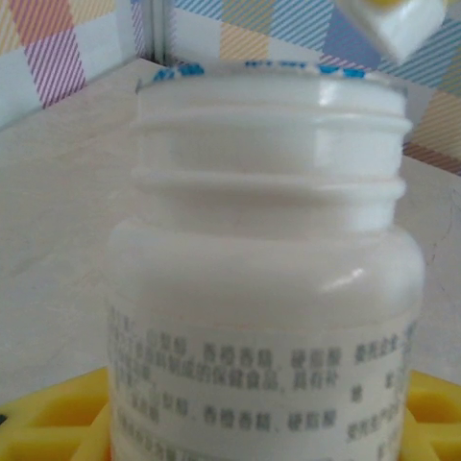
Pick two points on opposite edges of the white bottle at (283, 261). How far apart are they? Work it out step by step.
True size ≈ 4.6 cm
Edge pixels: (109, 261), (422, 261)
Apparent size = 422 − 109 = 313 px
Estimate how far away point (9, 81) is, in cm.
46.4
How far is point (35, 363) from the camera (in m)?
0.288
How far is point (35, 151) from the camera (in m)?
0.452
